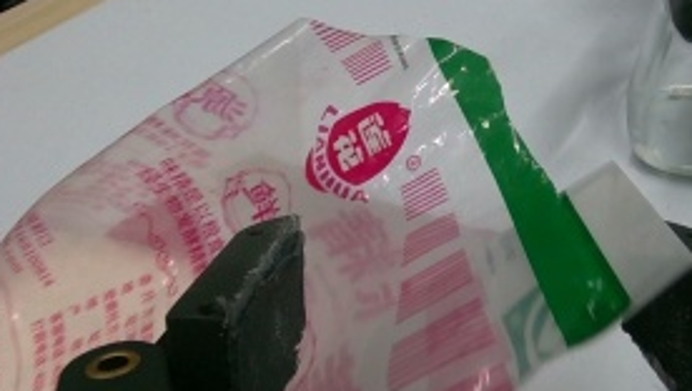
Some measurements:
Query: What distance is the spot at (267,204) from the camera at?
Result: about 12.6 cm
Query: Find the bag and give the pixel. Answer "not visible" if you can't see it.
Result: (389,221)
Query: Guess how far the spot at (136,332) is from the lens.
Result: about 12.9 cm
